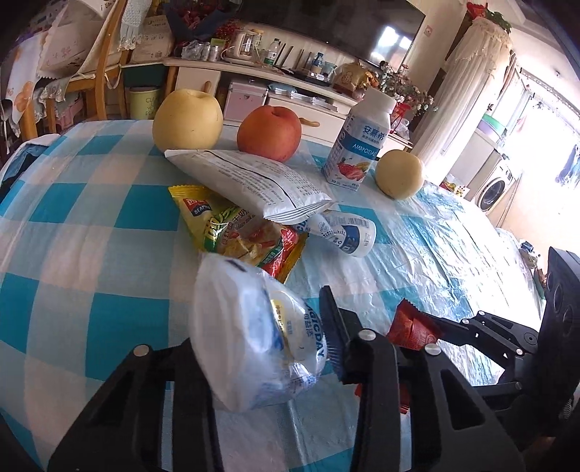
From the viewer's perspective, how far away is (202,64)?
2.769ft

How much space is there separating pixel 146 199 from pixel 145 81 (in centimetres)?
133.9

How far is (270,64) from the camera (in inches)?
42.42

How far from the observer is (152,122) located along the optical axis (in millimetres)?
257

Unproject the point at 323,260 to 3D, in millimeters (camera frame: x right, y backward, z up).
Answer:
(31, -185, -20)

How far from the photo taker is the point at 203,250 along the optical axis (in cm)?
13.7

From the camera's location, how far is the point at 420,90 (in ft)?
4.25

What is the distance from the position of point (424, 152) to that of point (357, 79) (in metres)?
0.74

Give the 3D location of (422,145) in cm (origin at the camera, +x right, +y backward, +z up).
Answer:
(104.8, -138.0, 71.2)

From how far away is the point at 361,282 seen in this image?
18.2 centimetres

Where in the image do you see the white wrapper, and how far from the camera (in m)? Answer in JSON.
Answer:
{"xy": [254, 338], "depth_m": 0.065}

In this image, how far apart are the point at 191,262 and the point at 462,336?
0.709 ft

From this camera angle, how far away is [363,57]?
3.683 ft

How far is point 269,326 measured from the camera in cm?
7.2

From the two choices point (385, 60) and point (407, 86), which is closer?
point (385, 60)

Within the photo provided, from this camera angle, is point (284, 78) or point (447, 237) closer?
point (447, 237)

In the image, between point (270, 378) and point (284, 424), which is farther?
point (284, 424)

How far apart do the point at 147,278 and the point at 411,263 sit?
0.25 metres
